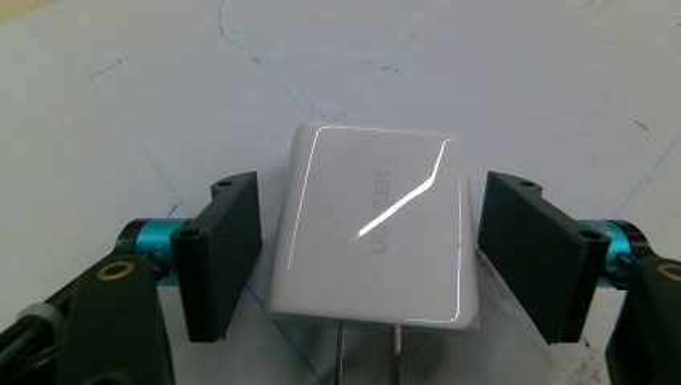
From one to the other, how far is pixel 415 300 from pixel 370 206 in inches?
0.90

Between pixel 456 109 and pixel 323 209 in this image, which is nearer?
pixel 323 209

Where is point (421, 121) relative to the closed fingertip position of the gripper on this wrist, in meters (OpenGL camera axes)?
(0.019, 0.033, -0.011)

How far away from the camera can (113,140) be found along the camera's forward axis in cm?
11.6

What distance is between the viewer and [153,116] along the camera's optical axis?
0.121m

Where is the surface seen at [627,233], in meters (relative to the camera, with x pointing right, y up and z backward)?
(0.059, -0.008, -0.072)

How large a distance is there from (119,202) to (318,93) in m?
0.075

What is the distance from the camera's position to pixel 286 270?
2.98 inches

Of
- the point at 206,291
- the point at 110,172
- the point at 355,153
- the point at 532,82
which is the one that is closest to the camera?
the point at 206,291

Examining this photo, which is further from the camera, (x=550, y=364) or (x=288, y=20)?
(x=288, y=20)

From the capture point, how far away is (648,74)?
0.140m

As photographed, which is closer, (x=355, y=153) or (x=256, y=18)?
(x=355, y=153)

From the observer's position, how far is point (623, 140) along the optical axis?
0.410 feet

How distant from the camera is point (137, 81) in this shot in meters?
0.127

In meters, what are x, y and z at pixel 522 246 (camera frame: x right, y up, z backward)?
(0.040, -0.012, -0.077)

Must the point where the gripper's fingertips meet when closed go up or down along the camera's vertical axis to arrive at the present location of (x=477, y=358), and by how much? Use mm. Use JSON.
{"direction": "down", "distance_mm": 37}

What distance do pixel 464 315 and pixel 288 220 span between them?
4.3 centimetres

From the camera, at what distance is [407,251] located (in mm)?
77

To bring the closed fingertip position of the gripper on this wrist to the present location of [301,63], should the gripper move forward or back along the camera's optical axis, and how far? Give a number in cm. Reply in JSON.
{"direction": "forward", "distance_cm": 2.0}

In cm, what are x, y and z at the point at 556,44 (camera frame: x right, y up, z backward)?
(9.0, 6.2, -14.5)

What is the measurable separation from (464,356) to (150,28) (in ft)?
0.531

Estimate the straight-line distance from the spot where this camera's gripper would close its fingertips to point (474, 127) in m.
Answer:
0.050

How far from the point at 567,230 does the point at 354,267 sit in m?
0.042

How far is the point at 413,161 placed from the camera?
86 mm

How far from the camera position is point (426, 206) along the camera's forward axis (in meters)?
0.082

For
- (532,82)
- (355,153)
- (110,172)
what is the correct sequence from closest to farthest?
(355,153)
(110,172)
(532,82)

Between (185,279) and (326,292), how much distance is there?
2.8 centimetres
